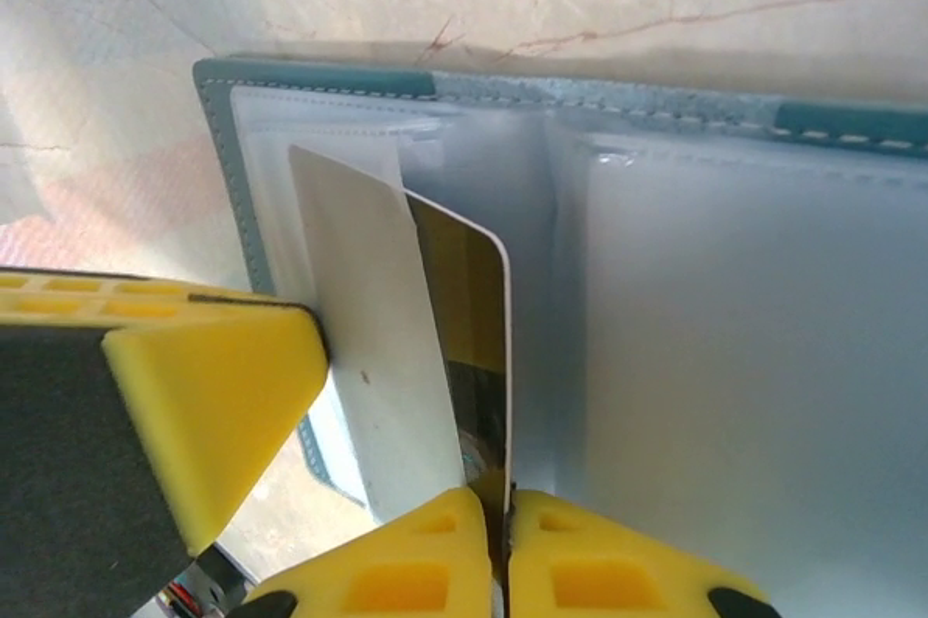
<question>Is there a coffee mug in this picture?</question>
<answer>No, there's no coffee mug in view.</answer>
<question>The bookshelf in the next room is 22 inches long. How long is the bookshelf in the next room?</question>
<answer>22 inches</answer>
<question>Tell me the sideways offset of the card holder at [746, 354] relative to the end effector. (in m)</question>
<answer>right 0.029</answer>
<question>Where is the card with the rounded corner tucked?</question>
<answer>In the clear plastic sleeve</answer>
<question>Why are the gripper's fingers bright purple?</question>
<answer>The gripper's fingers are actually yellow, not purple.</answer>
